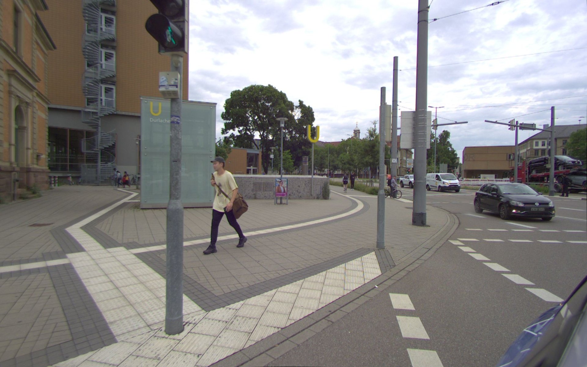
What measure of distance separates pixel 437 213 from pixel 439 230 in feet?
15.0

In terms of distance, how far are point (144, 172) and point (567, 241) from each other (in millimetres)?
13207

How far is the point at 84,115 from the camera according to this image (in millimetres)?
31661

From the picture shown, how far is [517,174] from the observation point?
3815 cm

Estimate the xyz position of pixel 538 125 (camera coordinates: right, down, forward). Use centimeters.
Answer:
(2086, -440, 2539)

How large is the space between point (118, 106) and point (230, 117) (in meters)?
32.4

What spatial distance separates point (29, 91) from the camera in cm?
1643

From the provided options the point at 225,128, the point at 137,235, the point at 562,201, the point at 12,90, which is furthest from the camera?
the point at 225,128

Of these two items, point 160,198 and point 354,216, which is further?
point 160,198

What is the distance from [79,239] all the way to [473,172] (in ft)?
246

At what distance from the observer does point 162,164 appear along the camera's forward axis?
11.9 metres

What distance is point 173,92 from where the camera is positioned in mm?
2861

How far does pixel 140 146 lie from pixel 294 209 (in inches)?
254

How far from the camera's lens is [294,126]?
59.1m

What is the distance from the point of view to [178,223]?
8381mm

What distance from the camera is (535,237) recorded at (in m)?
8.03

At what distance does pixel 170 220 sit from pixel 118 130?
1158 inches

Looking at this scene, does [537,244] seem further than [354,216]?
No

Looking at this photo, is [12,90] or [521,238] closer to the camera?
[521,238]

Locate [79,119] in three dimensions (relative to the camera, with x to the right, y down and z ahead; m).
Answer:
(-21.83, -6.07, 31.49)

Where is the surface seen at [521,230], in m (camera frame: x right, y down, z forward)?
(7.05, 1.47, 9.22)

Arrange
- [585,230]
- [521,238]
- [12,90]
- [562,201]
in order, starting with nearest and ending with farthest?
1. [521,238]
2. [585,230]
3. [12,90]
4. [562,201]

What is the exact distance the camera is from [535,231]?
29.4 feet
